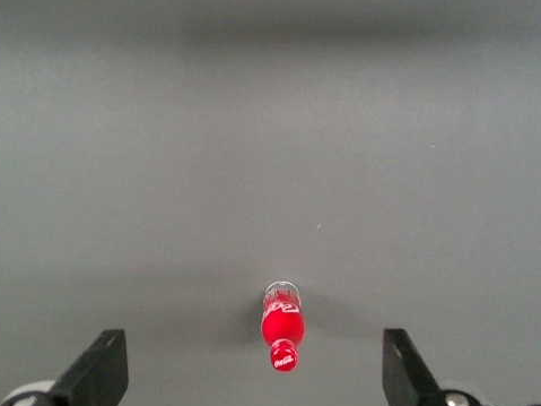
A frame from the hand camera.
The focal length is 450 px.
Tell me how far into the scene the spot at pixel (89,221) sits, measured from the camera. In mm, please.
~633 millimetres

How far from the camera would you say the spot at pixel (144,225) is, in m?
~0.633 metres

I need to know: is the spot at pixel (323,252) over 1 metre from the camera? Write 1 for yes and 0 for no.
0

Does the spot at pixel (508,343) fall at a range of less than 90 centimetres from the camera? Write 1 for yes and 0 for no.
1

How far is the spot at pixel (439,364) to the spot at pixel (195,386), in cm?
~36.3 centimetres

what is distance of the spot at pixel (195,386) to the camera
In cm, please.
~66.8 centimetres

